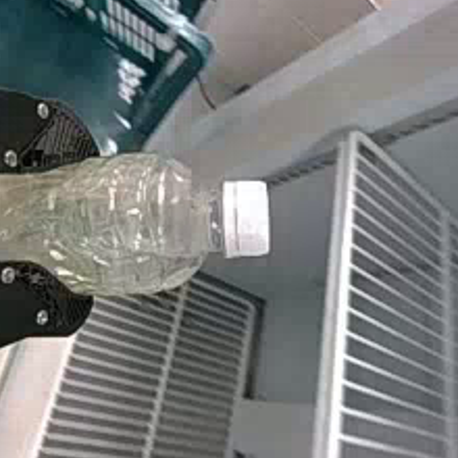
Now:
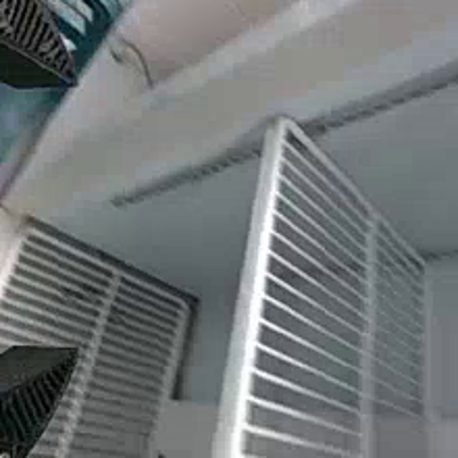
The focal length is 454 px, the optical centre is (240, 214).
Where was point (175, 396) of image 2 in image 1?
[248, 396]
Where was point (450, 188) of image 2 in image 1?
out of view
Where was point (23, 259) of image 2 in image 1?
hidden
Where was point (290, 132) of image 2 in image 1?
[361, 143]
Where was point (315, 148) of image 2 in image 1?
[385, 156]
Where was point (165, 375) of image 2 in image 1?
[238, 375]
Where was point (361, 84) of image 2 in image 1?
[432, 94]
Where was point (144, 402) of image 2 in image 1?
[219, 402]
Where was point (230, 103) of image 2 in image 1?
[299, 119]
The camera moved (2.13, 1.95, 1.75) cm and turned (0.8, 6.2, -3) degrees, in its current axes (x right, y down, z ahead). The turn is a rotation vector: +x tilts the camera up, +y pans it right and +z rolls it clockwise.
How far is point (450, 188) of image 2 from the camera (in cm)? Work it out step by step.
In image 1: out of view, so can't triangulate
Estimated depth ≈ 44.5 cm
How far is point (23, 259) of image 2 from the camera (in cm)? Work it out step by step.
In image 1: hidden, so can't triangulate
Estimated depth ≈ 64.2 cm
